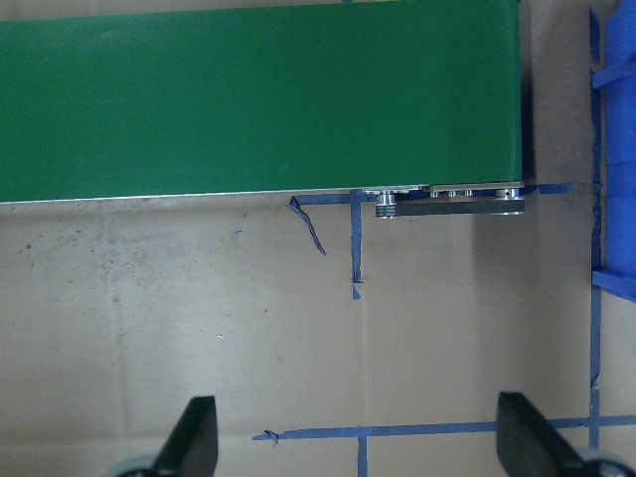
<question>The spot at [434, 213] or the spot at [364, 411]: which one is nearer the camera? Answer in a sentence.</question>
<answer>It looks like the spot at [434, 213] is nearer.</answer>
<question>Measure how far the spot at [604, 345] and the spot at [172, 170] are from each other. Roughly is fine. Answer in a sentence.</question>
<answer>I'd say 46 centimetres.</answer>
<question>Checking: how far is the spot at [439, 211] from the spot at [364, 411]? Roughly is fine. Tell me briefly.</question>
<answer>Close to 22 centimetres.</answer>
